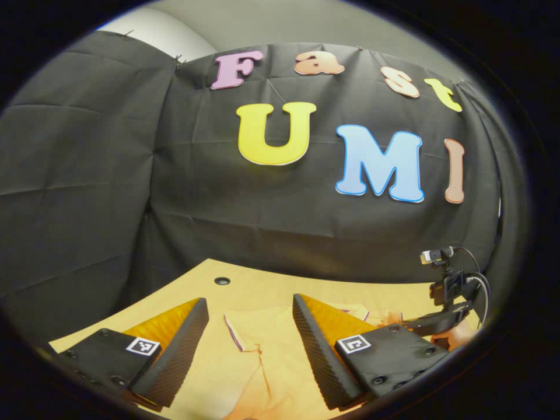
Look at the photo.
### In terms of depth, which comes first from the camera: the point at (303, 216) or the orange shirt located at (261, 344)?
the orange shirt located at (261, 344)

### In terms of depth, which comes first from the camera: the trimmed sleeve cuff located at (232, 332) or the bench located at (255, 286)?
the trimmed sleeve cuff

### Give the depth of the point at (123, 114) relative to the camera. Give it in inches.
around 26.2 inches

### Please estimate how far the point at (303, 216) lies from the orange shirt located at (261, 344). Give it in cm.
around 57.5 centimetres

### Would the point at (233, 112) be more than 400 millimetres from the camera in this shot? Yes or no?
yes

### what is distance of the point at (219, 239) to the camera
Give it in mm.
around 873 millimetres

